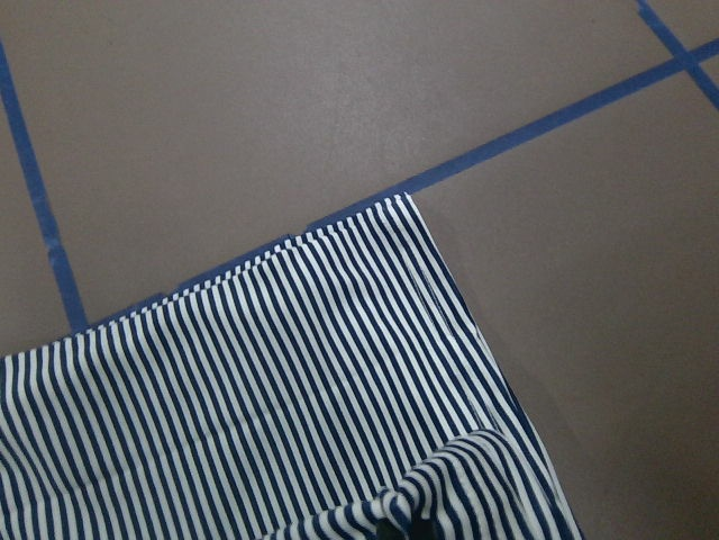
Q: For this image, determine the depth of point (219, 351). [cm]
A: Around 25.7 centimetres.
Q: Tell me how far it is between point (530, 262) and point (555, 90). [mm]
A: Estimated: 113 millimetres.
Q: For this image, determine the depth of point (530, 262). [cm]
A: Depth: 27.7 centimetres.
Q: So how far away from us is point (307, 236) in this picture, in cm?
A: That's 27.6 centimetres.
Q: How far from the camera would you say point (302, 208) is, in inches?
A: The camera is 11.6 inches from point (302, 208).
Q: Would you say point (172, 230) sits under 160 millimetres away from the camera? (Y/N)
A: N
